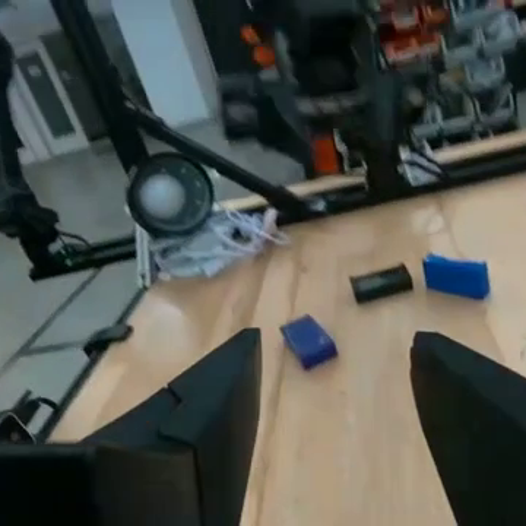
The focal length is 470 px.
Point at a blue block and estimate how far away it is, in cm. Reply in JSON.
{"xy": [456, 276], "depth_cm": 45.9}
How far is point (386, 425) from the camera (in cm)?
34.9
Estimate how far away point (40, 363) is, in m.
2.351
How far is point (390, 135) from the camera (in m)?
0.373
